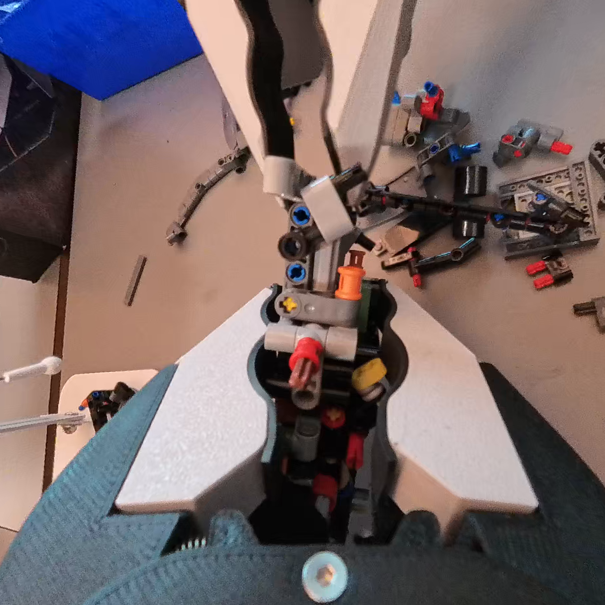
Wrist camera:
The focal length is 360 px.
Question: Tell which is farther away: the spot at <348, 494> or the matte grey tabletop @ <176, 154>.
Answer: The matte grey tabletop @ <176, 154>

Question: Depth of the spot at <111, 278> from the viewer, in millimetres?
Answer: About 380 millimetres

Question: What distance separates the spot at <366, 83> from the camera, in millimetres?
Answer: About 101 millimetres

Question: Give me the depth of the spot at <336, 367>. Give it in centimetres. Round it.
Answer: About 10 centimetres

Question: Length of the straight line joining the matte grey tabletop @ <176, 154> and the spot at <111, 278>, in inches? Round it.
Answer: About 5 inches

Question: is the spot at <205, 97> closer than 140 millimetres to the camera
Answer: No

